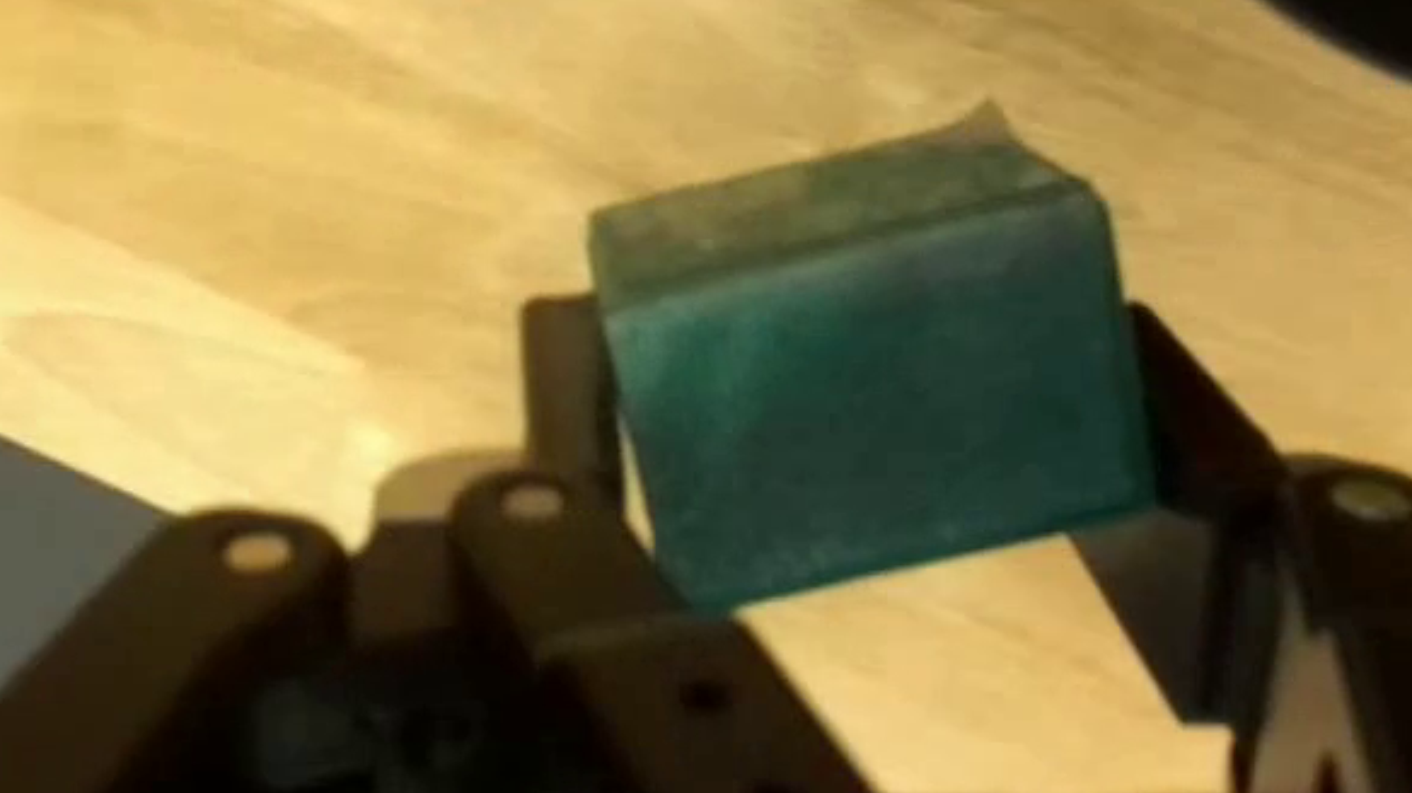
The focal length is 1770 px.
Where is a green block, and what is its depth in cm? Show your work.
Location: (890, 392)
Edges: (616, 415), (1125, 299)
Size in the image = sqrt((1125 - 616)^2 + (415 - 299)^2) = 522 px
Physical size ≈ 4.2 cm
Depth = focal length * physical size / size in the image = 1770 * 4.2 / 522 = 14.2 cm
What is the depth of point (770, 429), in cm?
14.4
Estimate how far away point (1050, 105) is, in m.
0.329
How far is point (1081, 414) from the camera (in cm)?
14.3
